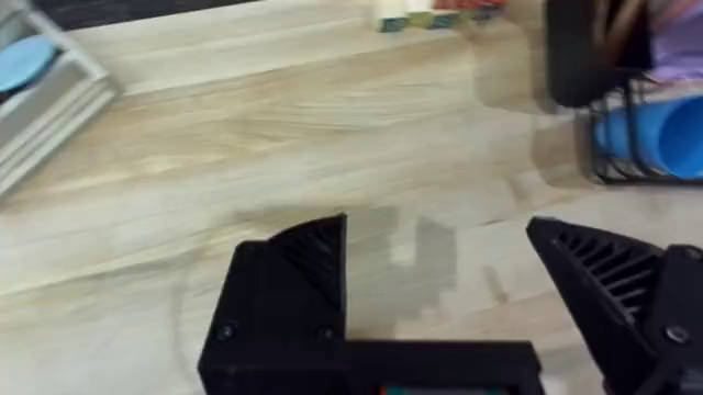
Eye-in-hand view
farther target (pixel [600, 261], pixel [378, 255]) = Pixel [378, 255]
pixel [322, 58] distance from lens = 19 inches
range to pixel [54, 349] = 16 inches
pixel [490, 178] depth value = 18 inches
pixel [132, 250] camera distance = 16 inches
